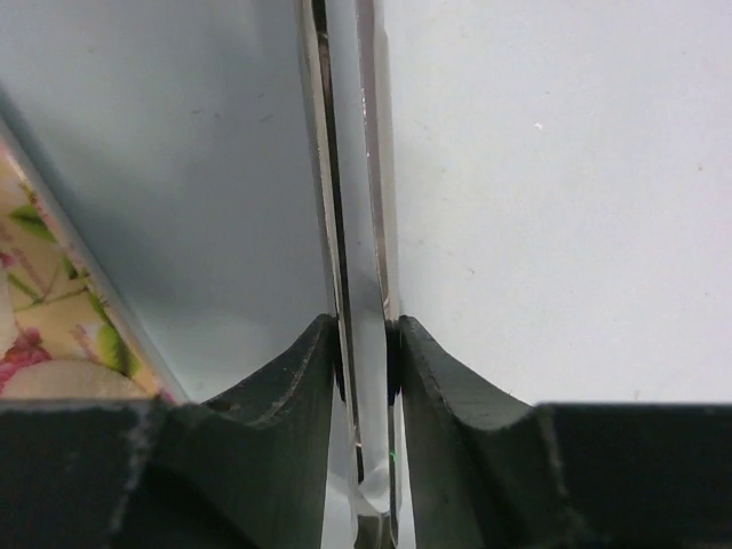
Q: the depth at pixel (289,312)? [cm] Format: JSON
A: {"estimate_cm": 15.5}
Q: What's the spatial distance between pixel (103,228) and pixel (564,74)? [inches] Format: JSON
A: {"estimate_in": 5.6}
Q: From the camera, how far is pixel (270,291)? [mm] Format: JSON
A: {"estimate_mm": 150}
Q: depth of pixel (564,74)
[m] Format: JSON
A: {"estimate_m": 0.120}
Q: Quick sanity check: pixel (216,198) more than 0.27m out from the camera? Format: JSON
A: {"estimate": false}
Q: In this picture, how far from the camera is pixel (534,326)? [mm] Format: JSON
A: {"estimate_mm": 158}
